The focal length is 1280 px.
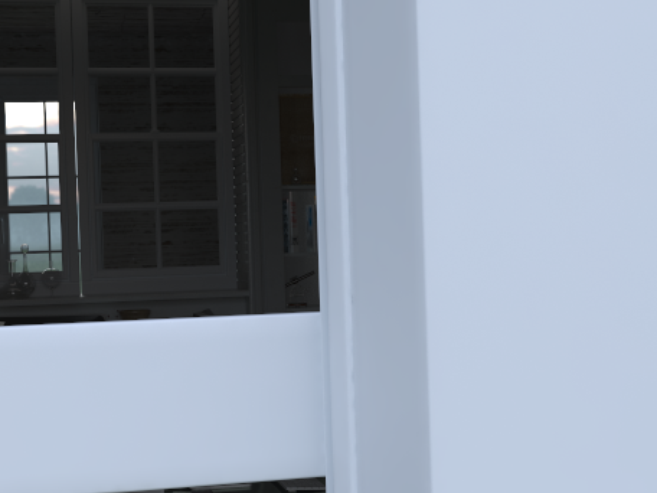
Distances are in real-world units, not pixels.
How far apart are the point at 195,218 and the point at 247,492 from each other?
2.75m

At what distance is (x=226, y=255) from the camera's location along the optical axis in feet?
20.1

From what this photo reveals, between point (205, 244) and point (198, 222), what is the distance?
0.36 feet

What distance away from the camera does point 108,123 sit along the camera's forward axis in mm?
6041

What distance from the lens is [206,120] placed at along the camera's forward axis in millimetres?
6138

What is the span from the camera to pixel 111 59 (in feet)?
19.8

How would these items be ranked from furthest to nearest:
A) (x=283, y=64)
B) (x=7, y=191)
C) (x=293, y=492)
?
1. (x=283, y=64)
2. (x=7, y=191)
3. (x=293, y=492)

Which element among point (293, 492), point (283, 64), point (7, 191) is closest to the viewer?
point (293, 492)

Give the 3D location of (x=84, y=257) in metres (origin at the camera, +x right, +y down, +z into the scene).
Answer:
(-1.14, 0.05, 5.99)

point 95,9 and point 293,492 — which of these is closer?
point 293,492

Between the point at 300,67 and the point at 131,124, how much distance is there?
2.26 metres

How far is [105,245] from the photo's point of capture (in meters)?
6.03

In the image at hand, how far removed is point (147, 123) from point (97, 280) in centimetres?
78

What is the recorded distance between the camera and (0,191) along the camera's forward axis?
19.5 feet

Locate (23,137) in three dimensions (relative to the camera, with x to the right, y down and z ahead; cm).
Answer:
(-141, -50, 593)

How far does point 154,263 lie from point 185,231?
208mm

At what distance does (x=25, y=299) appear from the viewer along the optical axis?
18.6 ft

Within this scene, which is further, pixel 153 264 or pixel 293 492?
pixel 153 264

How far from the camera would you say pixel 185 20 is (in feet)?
20.1

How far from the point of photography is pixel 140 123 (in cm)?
607

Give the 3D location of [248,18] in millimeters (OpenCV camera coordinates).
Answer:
(-363, -1033, 5800)

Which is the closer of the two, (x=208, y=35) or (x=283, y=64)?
(x=208, y=35)

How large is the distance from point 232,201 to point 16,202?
100 centimetres
